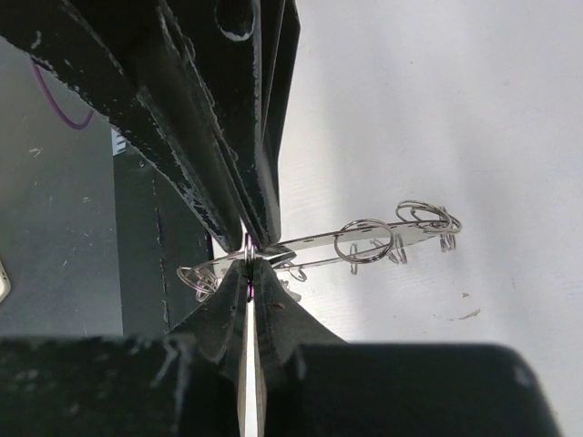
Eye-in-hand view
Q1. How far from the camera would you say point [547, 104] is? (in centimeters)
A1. ~34.3 cm

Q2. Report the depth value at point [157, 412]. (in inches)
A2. ~1.1 in

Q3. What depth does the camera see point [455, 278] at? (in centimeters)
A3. ~34.3 cm

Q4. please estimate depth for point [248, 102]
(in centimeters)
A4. ~9.6 cm

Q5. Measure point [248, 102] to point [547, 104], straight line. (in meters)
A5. ~0.337 m

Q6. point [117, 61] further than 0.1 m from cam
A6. No

